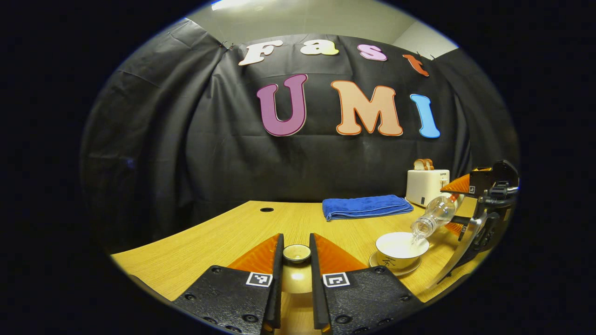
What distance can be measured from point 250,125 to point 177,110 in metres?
0.372

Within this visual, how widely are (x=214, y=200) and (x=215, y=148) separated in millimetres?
269

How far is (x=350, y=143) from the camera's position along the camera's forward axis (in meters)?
0.611

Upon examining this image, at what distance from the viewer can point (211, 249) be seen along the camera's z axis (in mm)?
227

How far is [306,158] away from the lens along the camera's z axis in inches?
25.44

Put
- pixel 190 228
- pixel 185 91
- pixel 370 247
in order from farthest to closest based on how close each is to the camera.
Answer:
pixel 185 91, pixel 190 228, pixel 370 247

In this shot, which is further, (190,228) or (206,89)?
(206,89)

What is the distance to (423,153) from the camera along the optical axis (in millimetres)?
546

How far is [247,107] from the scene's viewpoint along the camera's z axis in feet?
2.173

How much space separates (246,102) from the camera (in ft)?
2.172

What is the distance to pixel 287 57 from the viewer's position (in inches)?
24.97

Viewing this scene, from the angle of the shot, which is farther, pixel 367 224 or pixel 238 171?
pixel 238 171

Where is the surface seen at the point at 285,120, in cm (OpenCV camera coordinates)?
(-4.9, -25.0, 62.4)

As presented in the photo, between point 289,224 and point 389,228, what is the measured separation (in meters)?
0.284

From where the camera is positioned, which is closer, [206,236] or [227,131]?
[206,236]

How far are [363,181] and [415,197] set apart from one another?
25.6 centimetres

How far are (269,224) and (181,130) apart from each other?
0.544 meters

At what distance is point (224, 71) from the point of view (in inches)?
24.23

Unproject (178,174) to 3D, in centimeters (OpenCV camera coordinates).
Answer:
(-47.0, 2.1, 45.6)

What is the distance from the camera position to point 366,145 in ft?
1.973

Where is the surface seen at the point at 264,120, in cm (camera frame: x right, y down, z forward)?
(-15.3, -27.0, 66.3)

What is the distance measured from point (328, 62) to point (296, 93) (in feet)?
1.191

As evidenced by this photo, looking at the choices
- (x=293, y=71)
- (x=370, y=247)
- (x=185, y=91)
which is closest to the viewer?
(x=370, y=247)
